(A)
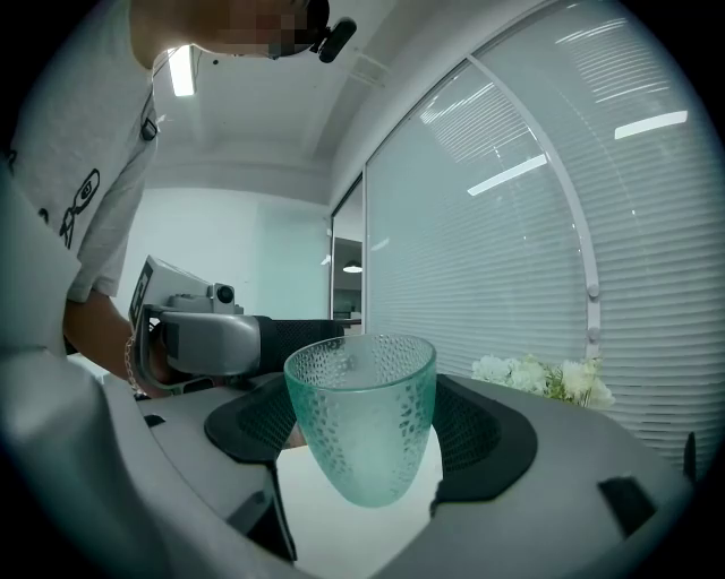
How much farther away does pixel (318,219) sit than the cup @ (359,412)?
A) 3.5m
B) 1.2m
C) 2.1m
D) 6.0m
C
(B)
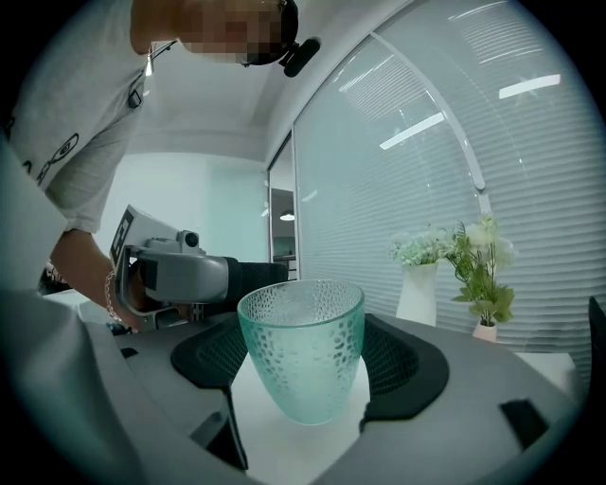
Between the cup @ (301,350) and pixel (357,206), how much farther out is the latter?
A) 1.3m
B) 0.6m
B
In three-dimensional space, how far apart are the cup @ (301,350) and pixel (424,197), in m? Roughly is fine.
0.6m
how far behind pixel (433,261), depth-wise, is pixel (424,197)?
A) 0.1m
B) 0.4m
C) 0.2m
C
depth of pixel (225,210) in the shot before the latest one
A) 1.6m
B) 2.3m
A
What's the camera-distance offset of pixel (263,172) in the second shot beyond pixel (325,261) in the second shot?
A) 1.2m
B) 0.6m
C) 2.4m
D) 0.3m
A
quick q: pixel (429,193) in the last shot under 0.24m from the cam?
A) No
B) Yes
A
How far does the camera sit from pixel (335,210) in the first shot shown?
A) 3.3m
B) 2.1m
B
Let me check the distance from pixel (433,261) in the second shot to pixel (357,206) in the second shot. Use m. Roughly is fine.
0.5m
